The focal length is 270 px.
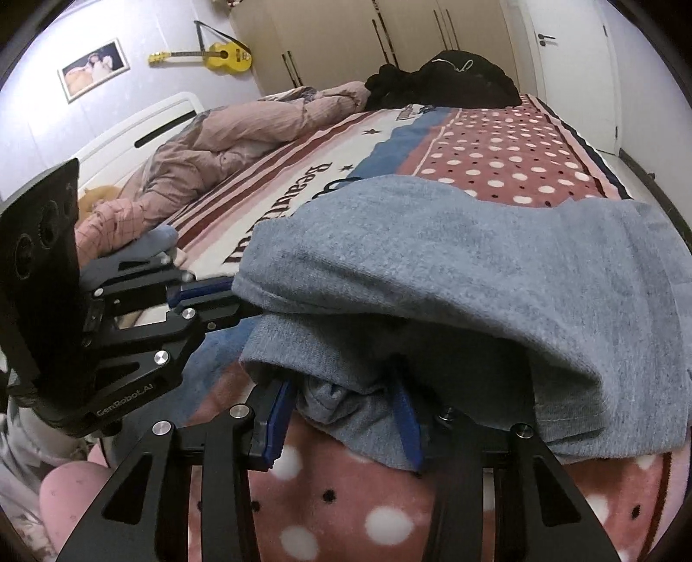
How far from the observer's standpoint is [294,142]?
78.8 centimetres

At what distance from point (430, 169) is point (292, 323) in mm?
297

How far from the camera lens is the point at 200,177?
73.0cm

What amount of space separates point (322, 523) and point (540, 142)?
0.537 m

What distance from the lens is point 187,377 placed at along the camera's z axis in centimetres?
17.7

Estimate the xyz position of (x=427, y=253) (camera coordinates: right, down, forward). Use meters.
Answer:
(0.033, -0.015, 0.095)

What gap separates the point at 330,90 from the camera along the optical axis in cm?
87.2

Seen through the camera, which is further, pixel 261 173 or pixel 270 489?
pixel 261 173

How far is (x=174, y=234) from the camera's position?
0.340 meters

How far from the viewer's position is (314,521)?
0.286 ft

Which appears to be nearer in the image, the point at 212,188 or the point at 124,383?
the point at 124,383

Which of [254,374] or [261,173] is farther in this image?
[261,173]

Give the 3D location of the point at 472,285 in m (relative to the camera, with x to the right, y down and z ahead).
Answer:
(0.043, -0.003, 0.079)

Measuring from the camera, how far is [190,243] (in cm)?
39.9

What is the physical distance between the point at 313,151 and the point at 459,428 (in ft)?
2.127

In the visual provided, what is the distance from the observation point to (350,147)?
491 mm

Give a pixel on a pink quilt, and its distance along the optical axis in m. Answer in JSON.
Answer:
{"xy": [225, 143], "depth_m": 0.754}

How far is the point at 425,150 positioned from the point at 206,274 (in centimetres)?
36.8
